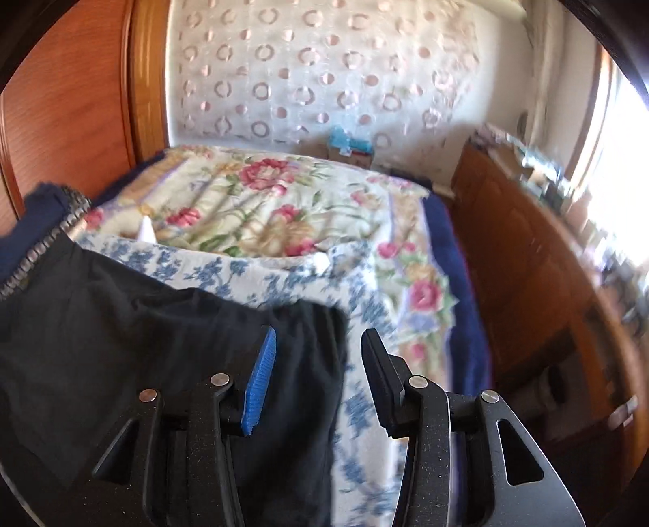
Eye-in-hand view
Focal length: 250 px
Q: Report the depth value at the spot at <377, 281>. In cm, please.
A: 64.9 centimetres
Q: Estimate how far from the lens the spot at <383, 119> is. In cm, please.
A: 148.9 centimetres
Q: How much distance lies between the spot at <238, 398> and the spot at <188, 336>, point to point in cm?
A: 14.1 centimetres
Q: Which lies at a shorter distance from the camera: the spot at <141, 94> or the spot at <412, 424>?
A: the spot at <412, 424>
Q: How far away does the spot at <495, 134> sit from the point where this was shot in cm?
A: 111.9 centimetres
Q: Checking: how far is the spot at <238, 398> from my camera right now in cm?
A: 6.7 centimetres
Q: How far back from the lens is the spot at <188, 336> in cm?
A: 18.1 centimetres
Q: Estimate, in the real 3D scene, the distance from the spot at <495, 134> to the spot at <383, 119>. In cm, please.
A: 78.4 centimetres
